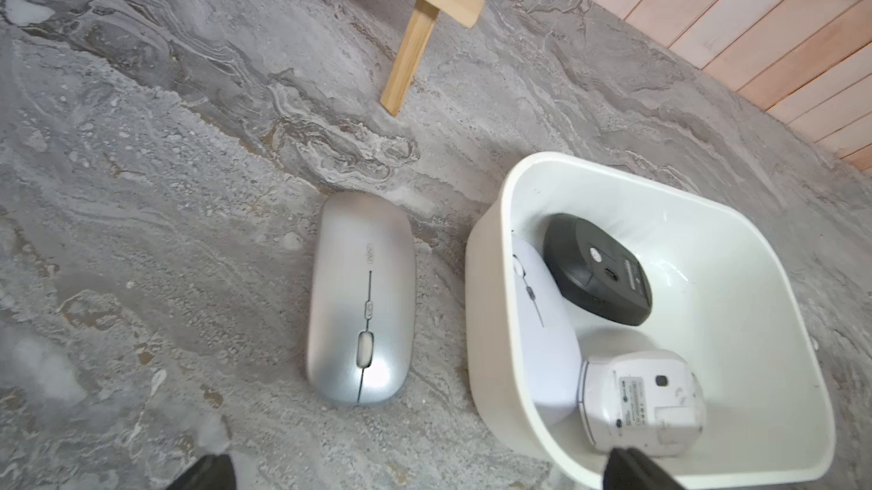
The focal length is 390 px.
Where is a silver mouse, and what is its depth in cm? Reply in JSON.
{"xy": [360, 302], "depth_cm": 19.8}
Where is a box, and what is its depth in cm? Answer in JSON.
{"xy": [507, 404], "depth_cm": 18.2}
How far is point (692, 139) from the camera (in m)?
0.424
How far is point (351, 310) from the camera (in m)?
0.195
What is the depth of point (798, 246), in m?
0.436
